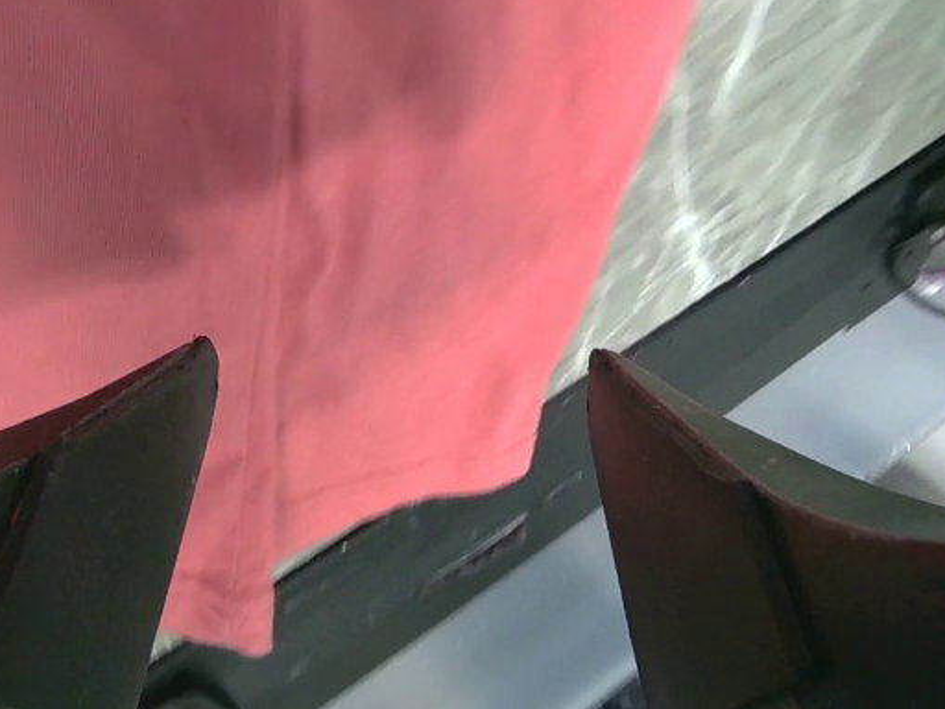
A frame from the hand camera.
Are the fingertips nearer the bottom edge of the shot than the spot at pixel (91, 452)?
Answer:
No.
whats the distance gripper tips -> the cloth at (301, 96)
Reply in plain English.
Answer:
Distance from the claw tips to the cloth is estimated at 6.5 centimetres.
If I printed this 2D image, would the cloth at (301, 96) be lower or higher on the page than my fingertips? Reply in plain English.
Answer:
In the 2D image, the cloth at (301, 96) appears higher than the fingertips.
